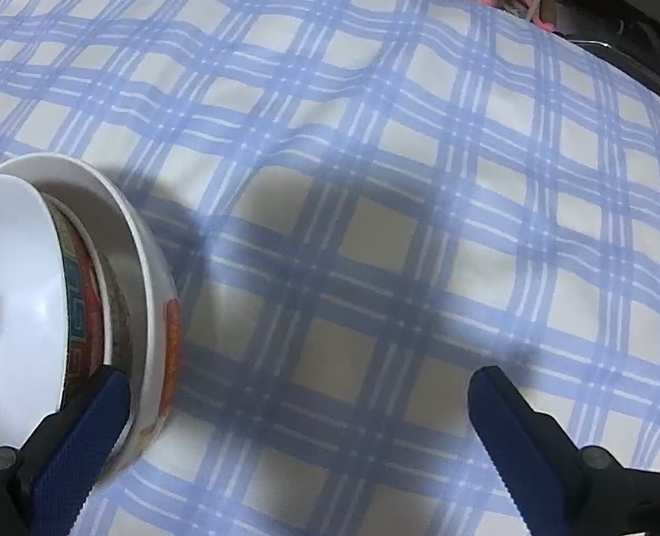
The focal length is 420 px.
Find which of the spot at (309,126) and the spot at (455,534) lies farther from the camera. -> The spot at (309,126).
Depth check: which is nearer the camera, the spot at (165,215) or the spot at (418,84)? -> The spot at (165,215).
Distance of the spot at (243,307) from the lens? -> About 16.9 cm.
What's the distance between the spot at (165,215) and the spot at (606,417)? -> About 23.0 cm.
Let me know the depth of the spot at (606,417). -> About 16.0 cm.
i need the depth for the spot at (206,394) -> About 15.9 cm.
